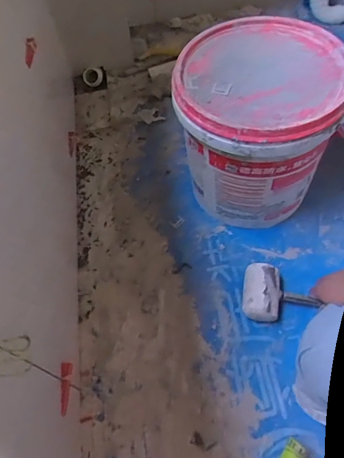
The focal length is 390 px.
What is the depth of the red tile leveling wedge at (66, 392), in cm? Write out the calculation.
Opposite edges: (66, 362), (65, 415)
Actual span: about 8.9 cm
Apparent span = sqrt((66 - 65)^2 + (415 - 362)^2) = 53 px
Depth = focal length * actual span / apparent span = 390 * 8.9 / 53 = 65.5 cm
